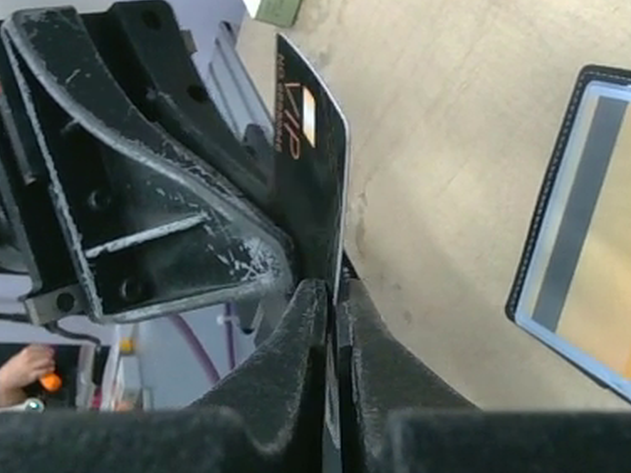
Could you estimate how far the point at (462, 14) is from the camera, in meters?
0.322 m

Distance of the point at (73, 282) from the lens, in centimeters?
21.5 cm

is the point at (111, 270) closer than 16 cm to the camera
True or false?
false

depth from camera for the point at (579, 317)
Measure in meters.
0.226 m

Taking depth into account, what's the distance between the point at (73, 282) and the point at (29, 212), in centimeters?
2.6 cm

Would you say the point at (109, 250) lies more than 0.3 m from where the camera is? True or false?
false

